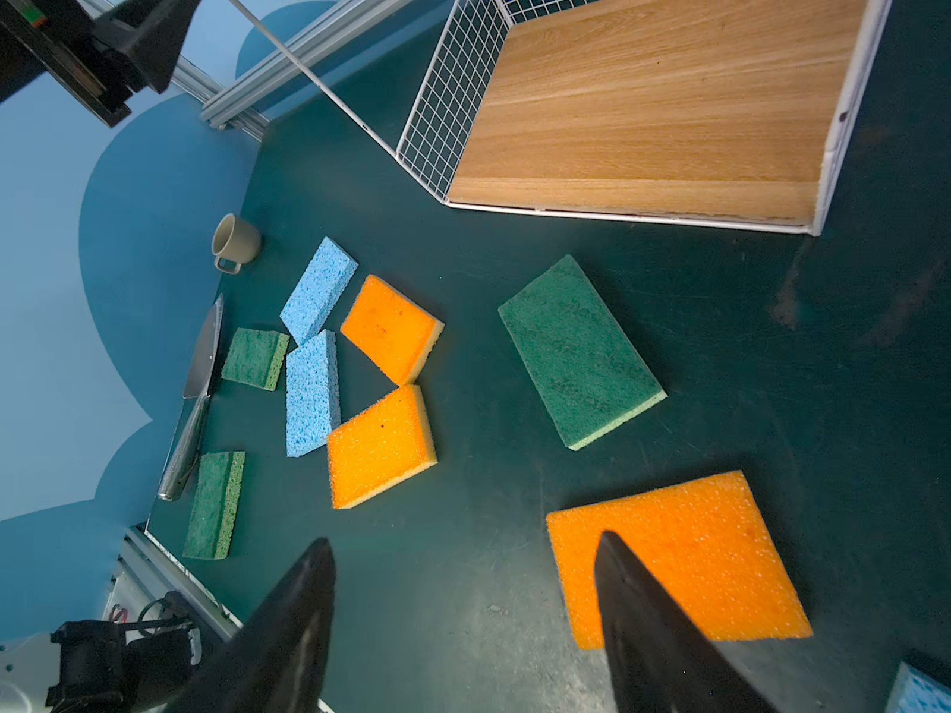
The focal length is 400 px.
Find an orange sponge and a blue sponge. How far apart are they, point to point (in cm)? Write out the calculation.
Orange sponge: at (692, 528), depth ≈ 21.9 cm
Blue sponge: at (331, 265), depth ≈ 50.7 cm
Offset in the image plane ≈ 33.8 cm
Depth offset = 50.7 - 21.9 = 28.8 cm
Straight-line distance = √(offset in the image plane² + depth offset²) = √(33.8² + 28.8²) = 44.4 cm
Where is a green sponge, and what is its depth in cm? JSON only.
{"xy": [221, 466], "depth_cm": 51.9}
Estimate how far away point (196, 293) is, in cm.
74.2
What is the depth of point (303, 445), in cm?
44.5
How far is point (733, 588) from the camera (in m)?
0.203
